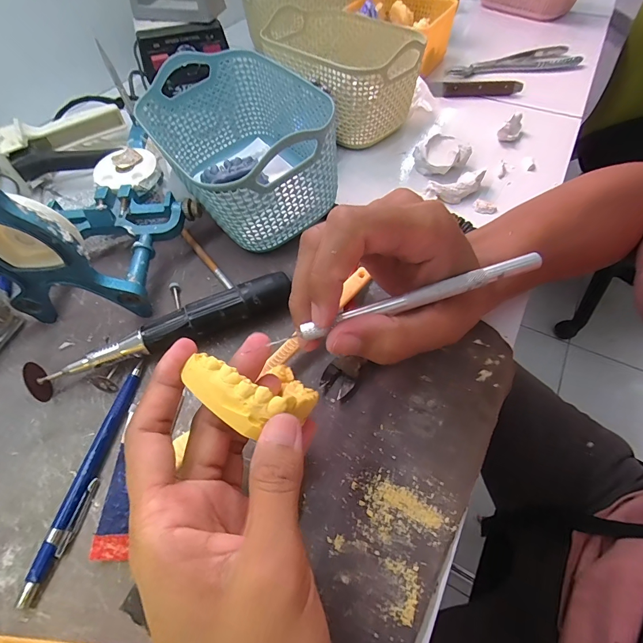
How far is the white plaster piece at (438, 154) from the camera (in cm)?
36.7
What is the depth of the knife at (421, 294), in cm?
16.0
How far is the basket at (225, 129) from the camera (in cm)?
30.8
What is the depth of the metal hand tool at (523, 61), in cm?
52.1
